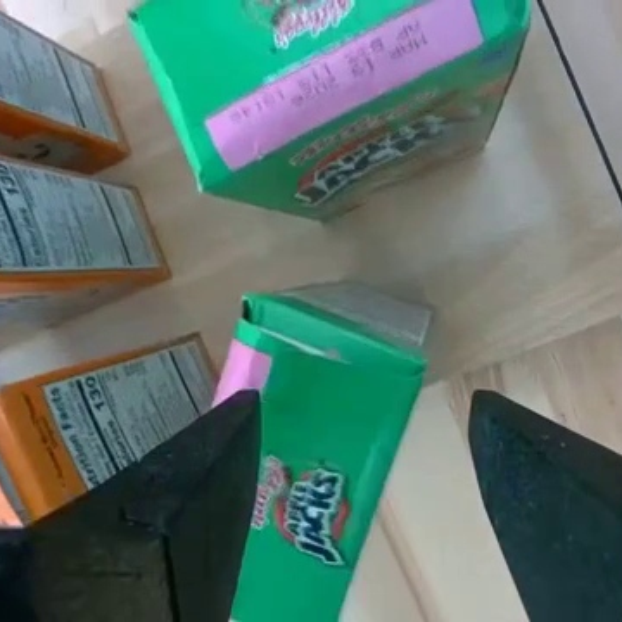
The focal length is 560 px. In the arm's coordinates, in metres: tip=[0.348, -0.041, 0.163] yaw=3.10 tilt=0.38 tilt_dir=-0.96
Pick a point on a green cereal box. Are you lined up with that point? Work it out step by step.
Green cereal box: at (332, 94)
Spot straight below the gripper: (369, 411)
Offset right in the image ≈ -0.007 m
Offset up in the image ≈ 0.062 m
Image right, in the arm's axes = (cos(yaw), sin(yaw)) = (cos(3.10), sin(3.10)) = (-0.999, 0.042)
Image up, in the arm's axes = (-sin(yaw), cos(yaw)) = (-0.042, -0.999)
Move = offset right × image right + offset up × image up = -0.007 × (-0.999, 0.042) + 0.062 × (-0.042, -0.999) = (0.004, -0.062) m
New position = tip + move = (0.348, -0.041) + (0.004, -0.062) = (0.352, -0.103) m
Length of the move = √(0.004² + (-0.062)²) = 0.062 m
Lined up (within 0.02 m)? 0.062 ≥ 0.02, so no
